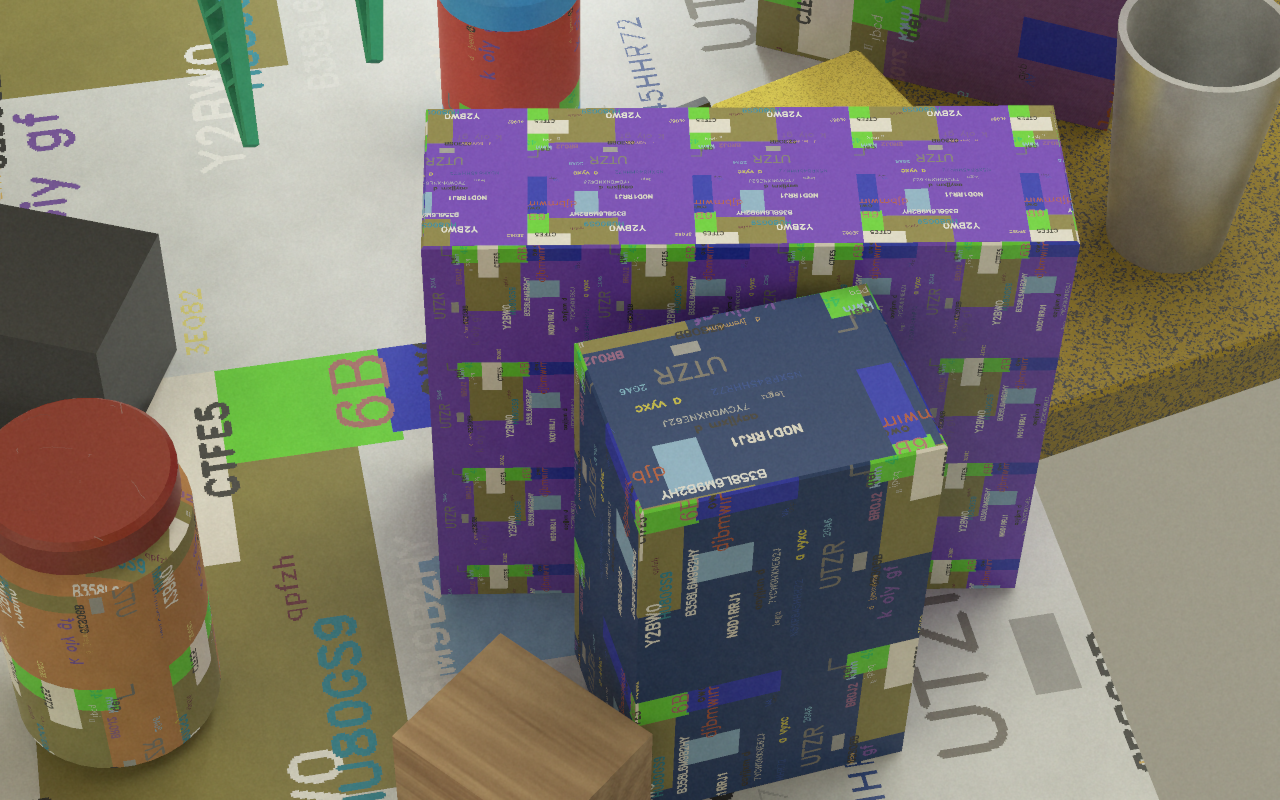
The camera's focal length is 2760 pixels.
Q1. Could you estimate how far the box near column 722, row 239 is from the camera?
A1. The box near column 722, row 239 is at a depth of 829 millimeters.

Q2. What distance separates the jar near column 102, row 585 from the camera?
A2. The distance between the camera and the jar near column 102, row 585 comes out to 827 millimeters.

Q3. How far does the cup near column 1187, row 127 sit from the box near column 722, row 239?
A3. A string stretched from the box near column 722, row 239 to the cup near column 1187, row 127 would measure 246 millimeters.

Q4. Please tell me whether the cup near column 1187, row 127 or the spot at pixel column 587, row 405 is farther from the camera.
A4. Out of the cup near column 1187, row 127 and the spot at pixel column 587, row 405, the one further from the camera is the cup near column 1187, row 127.

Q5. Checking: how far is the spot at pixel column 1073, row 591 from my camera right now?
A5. The range from the camera to the spot at pixel column 1073, row 591 is 956 millimeters.

